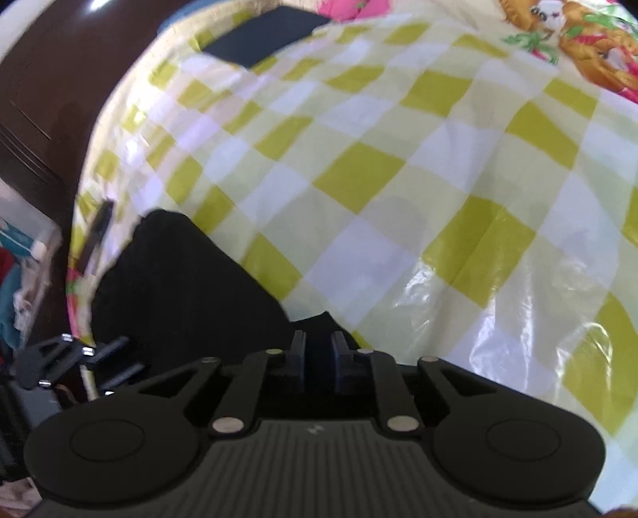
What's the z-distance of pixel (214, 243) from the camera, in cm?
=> 25.7
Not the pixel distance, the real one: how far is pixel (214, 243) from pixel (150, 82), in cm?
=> 46.5
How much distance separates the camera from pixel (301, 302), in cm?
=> 19.4
